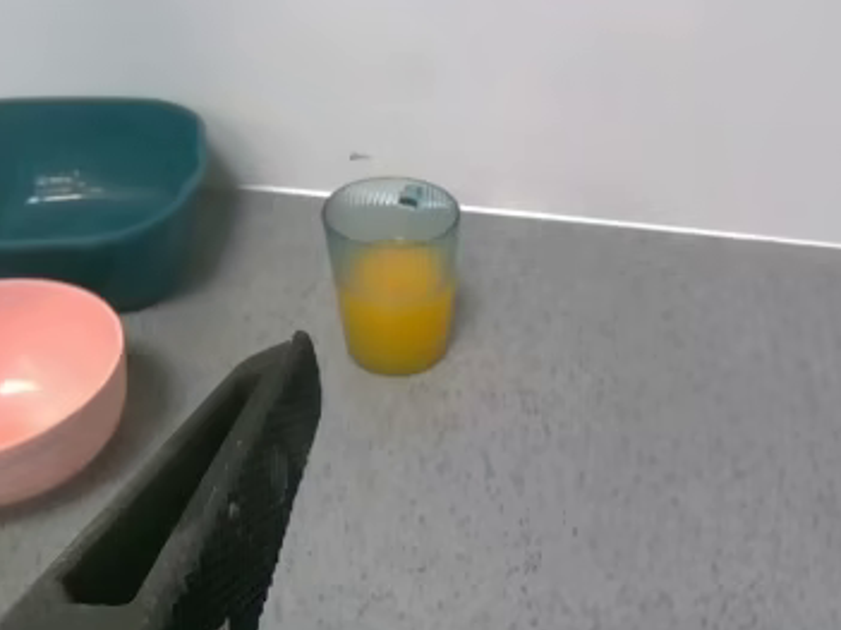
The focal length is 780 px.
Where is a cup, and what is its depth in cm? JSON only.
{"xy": [394, 274], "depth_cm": 46.7}
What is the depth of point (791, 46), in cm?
58.7
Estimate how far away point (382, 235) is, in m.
0.531
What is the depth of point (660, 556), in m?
0.441
